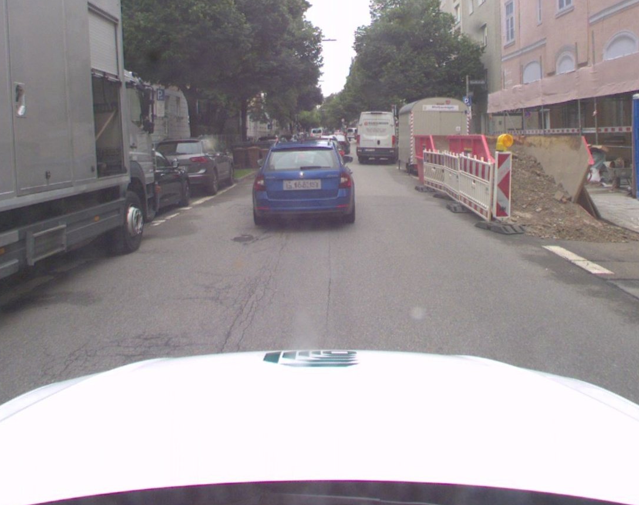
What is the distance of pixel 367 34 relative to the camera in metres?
33.0

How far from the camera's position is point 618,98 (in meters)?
17.1

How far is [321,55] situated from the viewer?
1273 inches

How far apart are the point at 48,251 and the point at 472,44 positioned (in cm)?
3410

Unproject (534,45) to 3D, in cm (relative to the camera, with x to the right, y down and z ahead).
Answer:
(886, -833, 2246)

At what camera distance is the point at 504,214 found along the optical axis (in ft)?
30.7

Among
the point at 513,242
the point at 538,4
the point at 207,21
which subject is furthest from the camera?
the point at 538,4

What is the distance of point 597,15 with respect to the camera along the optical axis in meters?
17.1

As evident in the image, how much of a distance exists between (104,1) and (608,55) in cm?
1548

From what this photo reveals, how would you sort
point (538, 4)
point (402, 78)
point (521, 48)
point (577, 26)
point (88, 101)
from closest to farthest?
point (88, 101) < point (577, 26) < point (538, 4) < point (521, 48) < point (402, 78)

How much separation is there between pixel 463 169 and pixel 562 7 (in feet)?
40.5

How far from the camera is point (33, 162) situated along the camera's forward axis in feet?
16.2

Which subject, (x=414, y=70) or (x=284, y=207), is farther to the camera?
(x=414, y=70)

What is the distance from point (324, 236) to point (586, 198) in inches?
279

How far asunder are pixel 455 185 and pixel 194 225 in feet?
18.4

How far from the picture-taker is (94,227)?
6.33 metres

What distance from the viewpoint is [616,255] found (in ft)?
24.3

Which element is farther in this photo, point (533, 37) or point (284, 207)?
point (533, 37)

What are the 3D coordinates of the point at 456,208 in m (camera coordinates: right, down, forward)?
(2.68, -0.88, 11.36)

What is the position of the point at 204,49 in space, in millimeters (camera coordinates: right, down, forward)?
(-3978, -6847, 18627)

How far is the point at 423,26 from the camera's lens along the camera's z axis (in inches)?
1283

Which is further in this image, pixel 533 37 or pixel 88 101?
pixel 533 37

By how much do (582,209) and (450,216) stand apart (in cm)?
227
